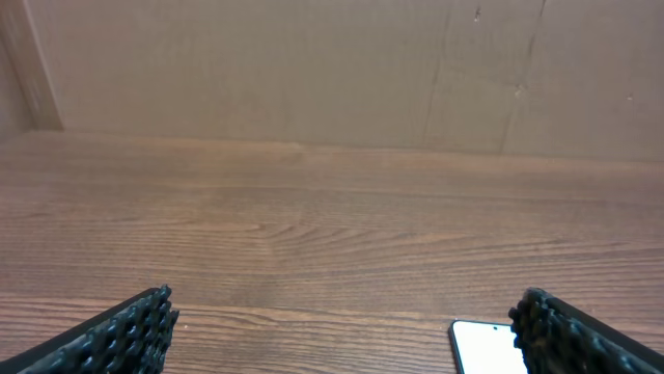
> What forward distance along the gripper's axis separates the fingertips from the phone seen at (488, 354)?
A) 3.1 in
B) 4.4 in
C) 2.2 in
B
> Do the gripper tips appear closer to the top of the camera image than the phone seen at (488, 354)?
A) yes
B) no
A
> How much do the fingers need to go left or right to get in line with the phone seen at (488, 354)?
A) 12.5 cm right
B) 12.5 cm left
A
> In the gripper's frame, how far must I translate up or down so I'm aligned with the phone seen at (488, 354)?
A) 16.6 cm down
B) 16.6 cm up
A
